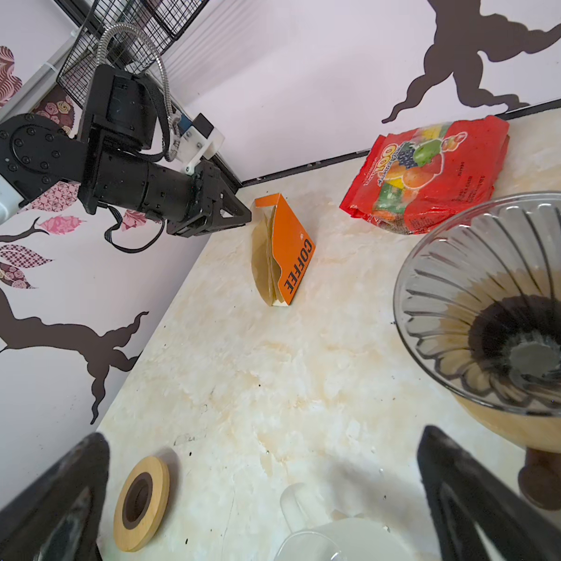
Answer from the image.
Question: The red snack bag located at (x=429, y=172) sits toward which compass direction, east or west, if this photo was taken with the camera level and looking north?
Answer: east

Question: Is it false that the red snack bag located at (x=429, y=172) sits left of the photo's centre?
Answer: yes

